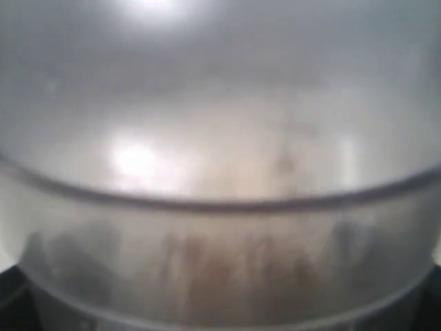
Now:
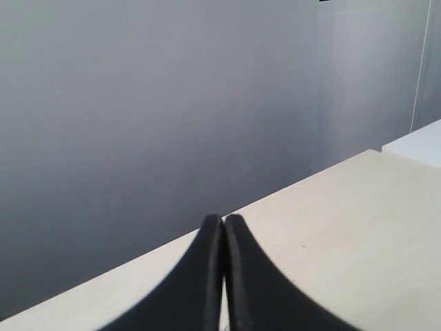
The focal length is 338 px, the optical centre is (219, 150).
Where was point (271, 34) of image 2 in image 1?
out of view
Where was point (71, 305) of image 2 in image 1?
out of view
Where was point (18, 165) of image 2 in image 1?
out of view
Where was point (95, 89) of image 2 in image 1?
out of view
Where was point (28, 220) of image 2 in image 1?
out of view
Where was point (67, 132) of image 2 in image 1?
out of view
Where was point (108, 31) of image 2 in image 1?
out of view
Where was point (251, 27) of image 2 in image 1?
out of view
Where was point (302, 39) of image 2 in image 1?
out of view
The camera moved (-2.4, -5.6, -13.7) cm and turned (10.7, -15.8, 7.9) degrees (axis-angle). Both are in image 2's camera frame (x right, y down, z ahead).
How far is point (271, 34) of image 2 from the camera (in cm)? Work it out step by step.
Same point in image 1: out of view, so can't triangulate
Depth ≈ 111.6 cm
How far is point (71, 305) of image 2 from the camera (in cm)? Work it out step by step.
Same point in image 1: out of view, so can't triangulate
Depth ≈ 58.3 cm
